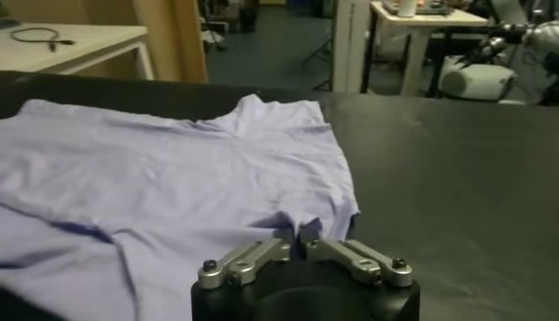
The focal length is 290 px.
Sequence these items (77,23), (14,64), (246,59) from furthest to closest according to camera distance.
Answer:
(246,59) → (77,23) → (14,64)

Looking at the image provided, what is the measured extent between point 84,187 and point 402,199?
0.357 meters

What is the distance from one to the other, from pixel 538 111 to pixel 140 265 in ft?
2.161

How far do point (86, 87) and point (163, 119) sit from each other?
0.869 feet

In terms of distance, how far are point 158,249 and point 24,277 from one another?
0.326 ft

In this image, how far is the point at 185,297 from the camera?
218mm

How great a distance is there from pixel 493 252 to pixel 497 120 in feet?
1.031

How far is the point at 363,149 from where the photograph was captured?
1.308ft

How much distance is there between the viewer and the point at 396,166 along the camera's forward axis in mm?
367

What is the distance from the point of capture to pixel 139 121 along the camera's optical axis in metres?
0.444

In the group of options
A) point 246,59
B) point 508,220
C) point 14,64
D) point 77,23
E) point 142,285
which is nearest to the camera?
point 142,285

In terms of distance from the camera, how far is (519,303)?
0.219 metres

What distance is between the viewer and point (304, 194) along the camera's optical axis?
315mm

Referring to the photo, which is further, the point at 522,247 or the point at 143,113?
the point at 143,113

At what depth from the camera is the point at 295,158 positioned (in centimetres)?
37.7

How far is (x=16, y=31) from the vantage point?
3.509 feet

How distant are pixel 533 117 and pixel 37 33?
150.9 cm

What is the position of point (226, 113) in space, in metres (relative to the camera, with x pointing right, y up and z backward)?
(-0.093, 0.088, -0.490)

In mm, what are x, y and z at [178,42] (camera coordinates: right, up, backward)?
(-755, 907, -2105)

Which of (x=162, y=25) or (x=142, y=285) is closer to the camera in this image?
(x=142, y=285)

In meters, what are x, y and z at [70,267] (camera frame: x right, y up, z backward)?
(-0.175, -0.084, -0.236)

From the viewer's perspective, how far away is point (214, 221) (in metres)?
0.282

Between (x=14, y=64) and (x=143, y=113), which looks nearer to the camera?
(x=143, y=113)
